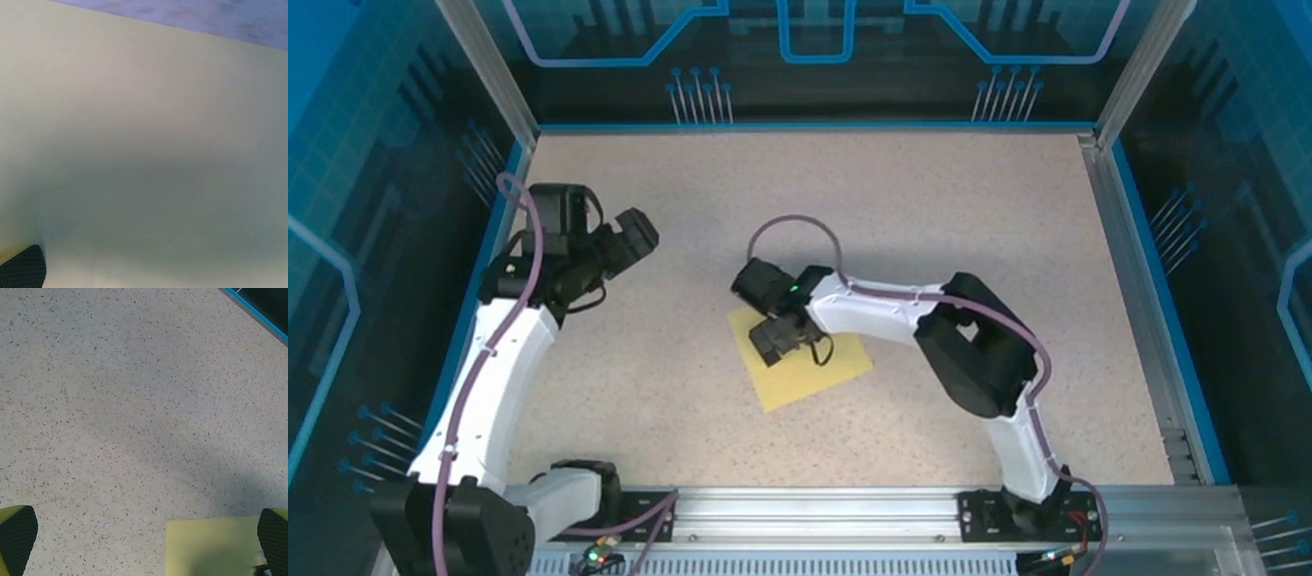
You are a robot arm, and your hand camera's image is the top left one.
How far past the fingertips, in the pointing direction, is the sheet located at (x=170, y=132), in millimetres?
23 millimetres
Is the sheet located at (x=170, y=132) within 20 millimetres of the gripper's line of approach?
no
